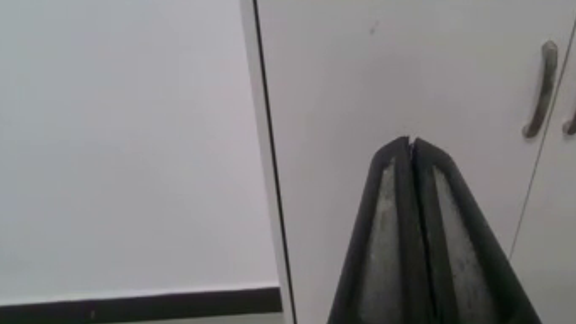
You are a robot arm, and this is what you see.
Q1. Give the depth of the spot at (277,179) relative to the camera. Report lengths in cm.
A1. Close to 56.0 centimetres.

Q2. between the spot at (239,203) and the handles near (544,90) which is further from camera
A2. The spot at (239,203) is deeper.

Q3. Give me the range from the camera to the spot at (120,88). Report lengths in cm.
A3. Around 87.3 centimetres.

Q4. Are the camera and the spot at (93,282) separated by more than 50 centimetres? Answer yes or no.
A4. Yes.

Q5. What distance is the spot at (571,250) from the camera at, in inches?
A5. It's roughly 25.8 inches from the lens.

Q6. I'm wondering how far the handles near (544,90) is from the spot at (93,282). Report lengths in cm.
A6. About 94.7 centimetres apart.

